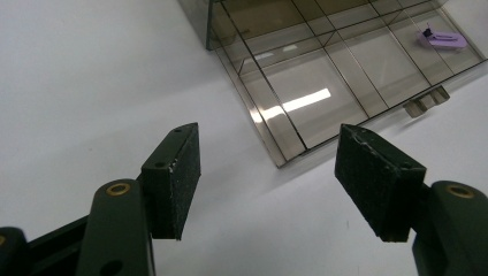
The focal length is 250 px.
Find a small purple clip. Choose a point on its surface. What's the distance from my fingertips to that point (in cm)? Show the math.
Where the fingertips would meet: at (266, 142), depth ≈ 11.2 cm
Small purple clip: at (442, 40), depth ≈ 21.5 cm
Forward = object depth - fingertip depth = 21.5 - 11.2 = 10.3 cm
Right of the fingertips ≈ 16.3 cm
Down from the fingertips ≈ -8.7 cm
Straight-line distance = √(forward² + right² + down²) = √(10.3² + 16.3² + (-8.7)²) = 21.2 cm
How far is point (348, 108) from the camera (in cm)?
17.3
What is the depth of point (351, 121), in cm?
17.0
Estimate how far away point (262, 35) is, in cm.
18.0
